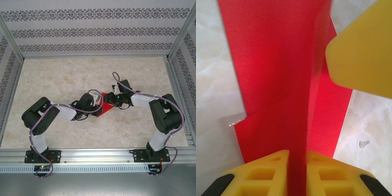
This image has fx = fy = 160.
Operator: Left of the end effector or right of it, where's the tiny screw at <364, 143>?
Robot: right
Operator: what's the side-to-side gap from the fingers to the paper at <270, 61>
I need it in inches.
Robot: 0.7 to the left
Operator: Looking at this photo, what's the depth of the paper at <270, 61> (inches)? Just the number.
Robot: 4.1
